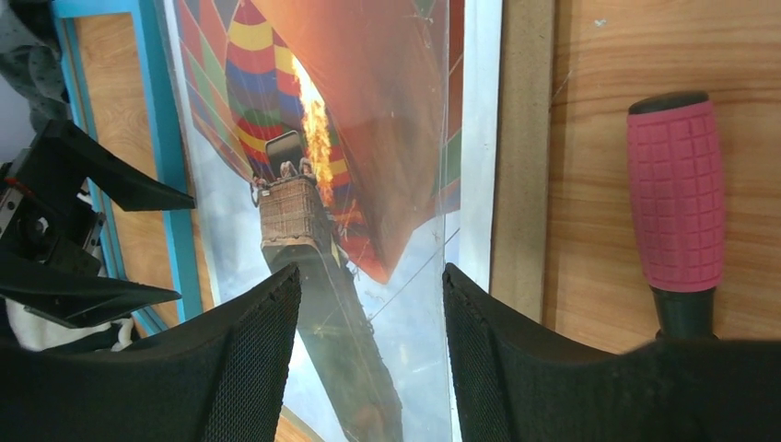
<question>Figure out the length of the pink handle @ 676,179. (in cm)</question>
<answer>5.1cm.</answer>
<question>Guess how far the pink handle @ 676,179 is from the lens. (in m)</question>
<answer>0.101m.</answer>
